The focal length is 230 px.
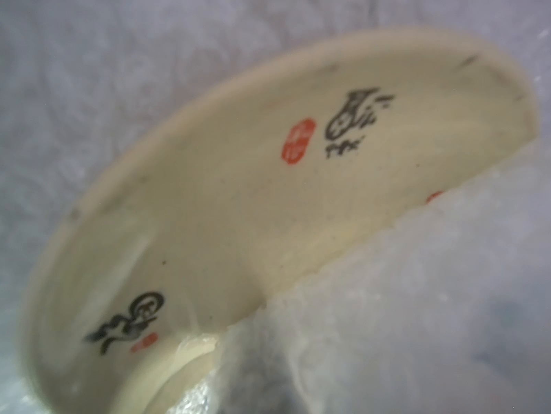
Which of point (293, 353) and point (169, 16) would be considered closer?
point (169, 16)

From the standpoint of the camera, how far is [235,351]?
102 millimetres

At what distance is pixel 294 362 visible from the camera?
97 millimetres

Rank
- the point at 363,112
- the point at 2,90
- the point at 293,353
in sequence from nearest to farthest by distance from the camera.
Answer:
the point at 2,90
the point at 363,112
the point at 293,353

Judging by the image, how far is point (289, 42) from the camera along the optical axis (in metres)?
0.051

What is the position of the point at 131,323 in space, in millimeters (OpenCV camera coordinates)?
(-50, 37, 78)

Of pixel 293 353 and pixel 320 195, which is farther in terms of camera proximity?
pixel 293 353

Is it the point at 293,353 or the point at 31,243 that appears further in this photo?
the point at 293,353

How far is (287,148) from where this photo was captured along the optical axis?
0.062 metres

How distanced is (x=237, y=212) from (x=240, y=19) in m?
0.044

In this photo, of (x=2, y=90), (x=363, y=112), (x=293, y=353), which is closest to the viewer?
(x=2, y=90)

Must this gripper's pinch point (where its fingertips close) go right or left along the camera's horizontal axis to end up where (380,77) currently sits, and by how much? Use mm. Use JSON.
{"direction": "right", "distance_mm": 31}

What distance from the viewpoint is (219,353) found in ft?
0.343

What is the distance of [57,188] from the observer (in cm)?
4.9

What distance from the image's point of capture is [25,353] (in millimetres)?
68

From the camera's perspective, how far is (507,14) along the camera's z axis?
0.068m

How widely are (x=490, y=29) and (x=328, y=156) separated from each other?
0.058 metres

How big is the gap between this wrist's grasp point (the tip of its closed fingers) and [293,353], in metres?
0.015

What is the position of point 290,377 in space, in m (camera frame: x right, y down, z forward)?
(0.006, 0.063, 0.092)

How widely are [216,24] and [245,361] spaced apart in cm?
8.3

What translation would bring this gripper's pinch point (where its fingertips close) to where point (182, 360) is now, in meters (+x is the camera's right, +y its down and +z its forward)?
(-0.037, 0.014, 0.005)

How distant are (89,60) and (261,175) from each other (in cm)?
4.2

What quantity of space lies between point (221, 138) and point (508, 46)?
0.299ft

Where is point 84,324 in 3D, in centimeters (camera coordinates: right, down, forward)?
(-6.0, 3.4, 7.0)

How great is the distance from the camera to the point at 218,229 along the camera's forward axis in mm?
71
